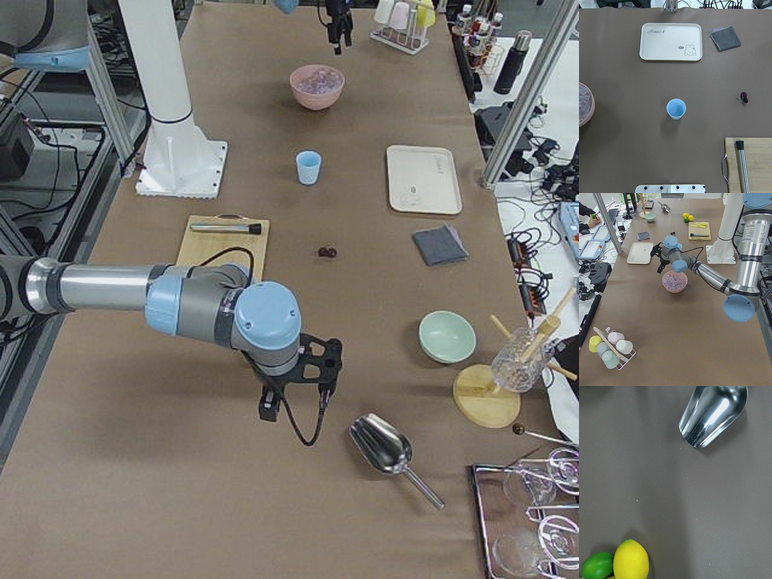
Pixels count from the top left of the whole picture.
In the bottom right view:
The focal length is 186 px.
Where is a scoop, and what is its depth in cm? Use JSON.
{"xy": [716, 410], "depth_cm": 35.7}
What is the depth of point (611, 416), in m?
0.406
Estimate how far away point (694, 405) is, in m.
0.359
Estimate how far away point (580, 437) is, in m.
0.415
